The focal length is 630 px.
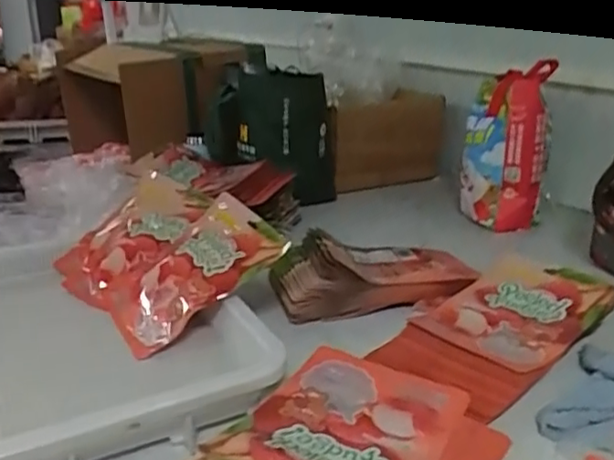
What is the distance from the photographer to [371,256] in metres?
0.962

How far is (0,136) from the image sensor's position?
1757 millimetres

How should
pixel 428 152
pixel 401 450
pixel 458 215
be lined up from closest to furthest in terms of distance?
pixel 401 450
pixel 458 215
pixel 428 152

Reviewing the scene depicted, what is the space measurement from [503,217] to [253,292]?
51.6 centimetres

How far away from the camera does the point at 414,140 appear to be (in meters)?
1.420

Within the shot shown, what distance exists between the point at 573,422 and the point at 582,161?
785 millimetres

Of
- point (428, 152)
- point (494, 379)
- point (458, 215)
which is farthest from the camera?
point (428, 152)

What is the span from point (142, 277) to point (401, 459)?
43.4 centimetres

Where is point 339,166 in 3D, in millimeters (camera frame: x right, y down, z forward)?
(69, -135, 1344)

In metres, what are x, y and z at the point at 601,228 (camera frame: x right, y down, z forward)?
(0.451, -0.002, 0.970)

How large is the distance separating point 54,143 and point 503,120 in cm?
127.1

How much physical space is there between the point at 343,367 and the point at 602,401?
0.845 ft

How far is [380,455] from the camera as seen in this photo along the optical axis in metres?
0.521

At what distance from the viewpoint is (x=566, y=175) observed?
1.277 m

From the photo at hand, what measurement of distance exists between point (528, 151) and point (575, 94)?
0.167 metres

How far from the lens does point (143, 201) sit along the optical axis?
3.216 ft

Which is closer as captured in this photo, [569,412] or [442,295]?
[569,412]

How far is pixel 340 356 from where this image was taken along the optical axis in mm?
665

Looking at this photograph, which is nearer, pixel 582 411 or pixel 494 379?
pixel 582 411

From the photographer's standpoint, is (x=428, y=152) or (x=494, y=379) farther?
(x=428, y=152)

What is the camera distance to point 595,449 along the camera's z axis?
0.590 meters

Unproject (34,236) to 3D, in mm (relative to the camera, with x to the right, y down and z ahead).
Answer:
(-418, 10, 972)

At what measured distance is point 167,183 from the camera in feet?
3.361
